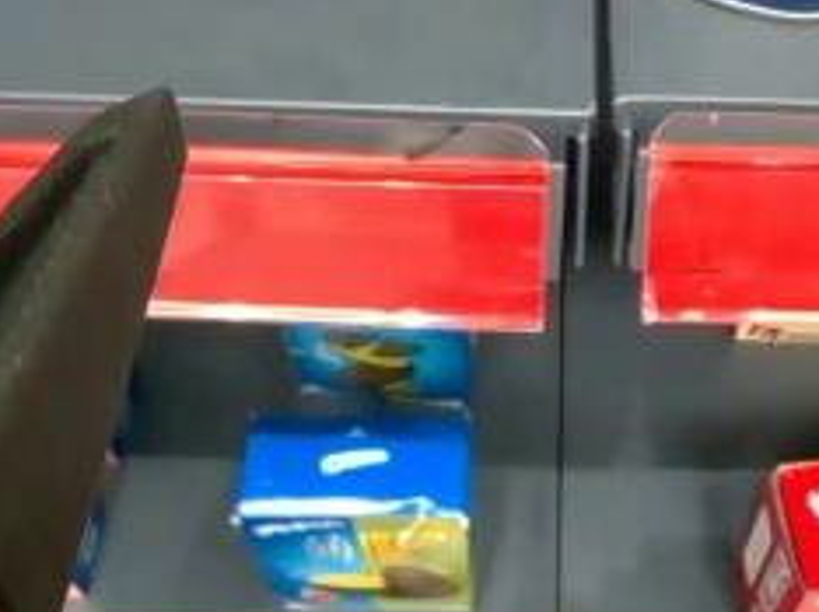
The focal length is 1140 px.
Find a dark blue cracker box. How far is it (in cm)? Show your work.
Location: (355, 498)
Opposite edges: (236, 512), (467, 512)
Size in the image = 467 - 236 = 231 px
Real size: about 9.5 cm
Distance = focal length * real size / size in the image = 1140 * 9.5 / 231 = 46.9 cm
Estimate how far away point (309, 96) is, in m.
0.243
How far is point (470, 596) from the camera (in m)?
0.542
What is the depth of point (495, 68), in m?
0.250
